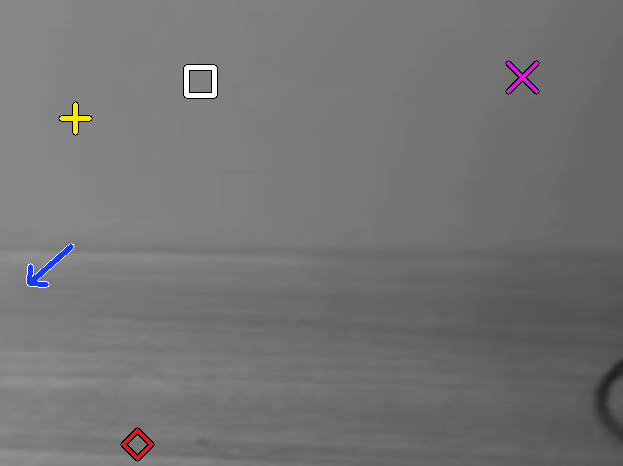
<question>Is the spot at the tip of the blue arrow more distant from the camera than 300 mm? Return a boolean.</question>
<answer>True</answer>
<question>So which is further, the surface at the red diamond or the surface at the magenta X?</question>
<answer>The surface at the magenta X</answer>
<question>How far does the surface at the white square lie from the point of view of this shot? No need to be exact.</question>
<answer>593 mm</answer>
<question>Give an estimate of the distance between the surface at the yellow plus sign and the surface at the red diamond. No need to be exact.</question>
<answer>261 mm</answer>
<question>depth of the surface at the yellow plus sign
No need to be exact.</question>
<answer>604 mm</answer>
